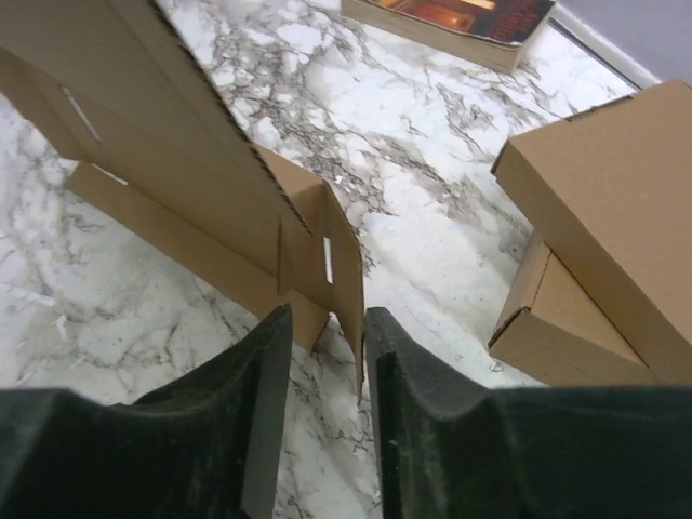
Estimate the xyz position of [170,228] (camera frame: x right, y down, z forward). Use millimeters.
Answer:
(-126, -23, 301)

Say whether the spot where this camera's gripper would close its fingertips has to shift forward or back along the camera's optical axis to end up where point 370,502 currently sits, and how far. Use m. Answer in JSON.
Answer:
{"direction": "forward", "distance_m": 0.081}

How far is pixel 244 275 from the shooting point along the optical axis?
11.18 inches

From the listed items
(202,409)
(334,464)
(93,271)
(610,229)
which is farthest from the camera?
(93,271)

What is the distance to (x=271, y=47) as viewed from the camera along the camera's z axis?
1.430 ft

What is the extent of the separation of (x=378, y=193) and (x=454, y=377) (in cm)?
26.5

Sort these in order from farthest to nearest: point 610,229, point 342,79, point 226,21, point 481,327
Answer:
point 226,21 → point 342,79 → point 481,327 → point 610,229

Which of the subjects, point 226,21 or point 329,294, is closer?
point 329,294

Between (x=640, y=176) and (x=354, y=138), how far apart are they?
0.714 feet

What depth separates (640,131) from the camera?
0.789ft

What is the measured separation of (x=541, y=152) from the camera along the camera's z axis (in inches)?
9.11

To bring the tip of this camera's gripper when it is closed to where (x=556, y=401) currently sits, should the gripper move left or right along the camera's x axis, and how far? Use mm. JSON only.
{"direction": "right", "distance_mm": 23}

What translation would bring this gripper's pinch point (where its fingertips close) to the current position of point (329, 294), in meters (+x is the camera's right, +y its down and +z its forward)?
(-0.004, 0.002, 0.107)

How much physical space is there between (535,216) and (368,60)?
0.271 m

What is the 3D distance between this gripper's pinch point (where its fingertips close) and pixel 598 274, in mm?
147

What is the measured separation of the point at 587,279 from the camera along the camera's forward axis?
21.9 cm

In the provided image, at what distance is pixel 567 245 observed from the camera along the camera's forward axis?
0.224 meters

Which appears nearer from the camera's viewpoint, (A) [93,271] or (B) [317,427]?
(B) [317,427]

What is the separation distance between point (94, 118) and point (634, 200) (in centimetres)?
28.7

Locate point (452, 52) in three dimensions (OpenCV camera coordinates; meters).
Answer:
(0.106, -0.212, 0.428)

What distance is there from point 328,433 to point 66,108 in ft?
0.790

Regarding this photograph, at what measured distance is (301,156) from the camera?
358mm

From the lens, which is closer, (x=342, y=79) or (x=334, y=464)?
(x=334, y=464)

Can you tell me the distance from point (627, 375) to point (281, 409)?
0.185m

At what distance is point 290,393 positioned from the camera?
10.22 inches

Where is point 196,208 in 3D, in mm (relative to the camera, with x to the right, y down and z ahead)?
(-91, -32, 255)

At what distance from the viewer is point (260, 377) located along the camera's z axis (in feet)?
0.300
